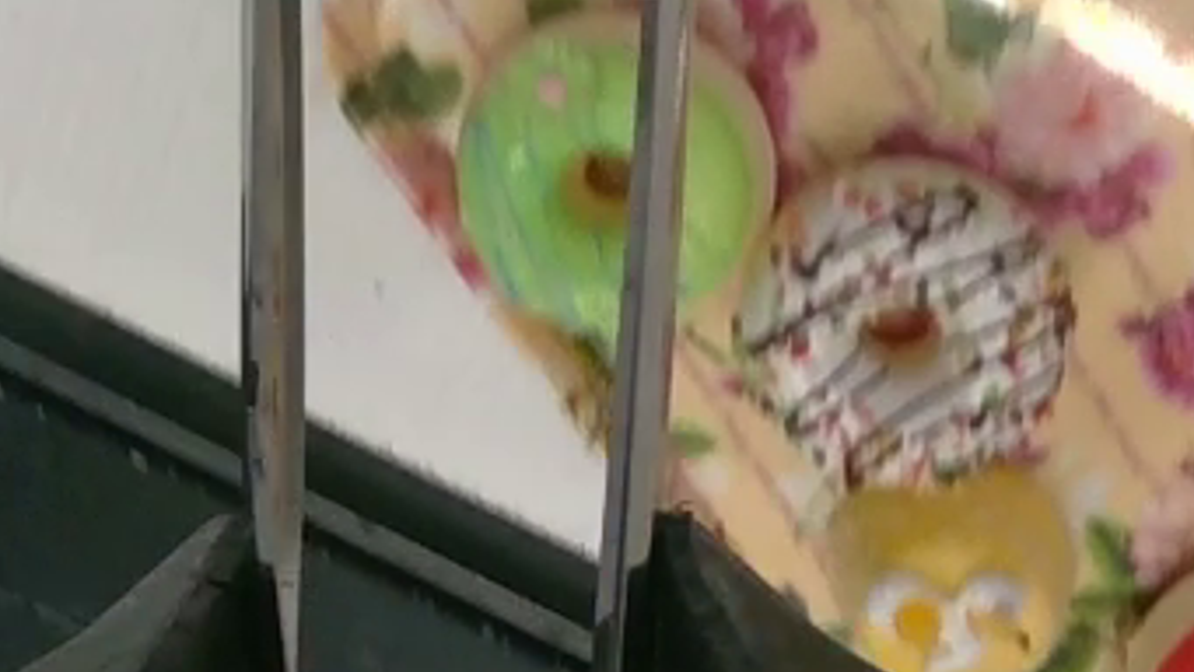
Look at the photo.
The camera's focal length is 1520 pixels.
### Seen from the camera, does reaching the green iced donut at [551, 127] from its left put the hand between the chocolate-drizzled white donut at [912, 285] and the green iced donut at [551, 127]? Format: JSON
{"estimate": "no"}

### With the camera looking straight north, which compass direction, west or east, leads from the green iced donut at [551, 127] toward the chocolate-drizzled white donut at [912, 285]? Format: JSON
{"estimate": "east"}

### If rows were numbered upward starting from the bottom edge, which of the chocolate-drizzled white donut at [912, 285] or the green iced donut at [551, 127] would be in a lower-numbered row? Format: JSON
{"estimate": "the chocolate-drizzled white donut"}

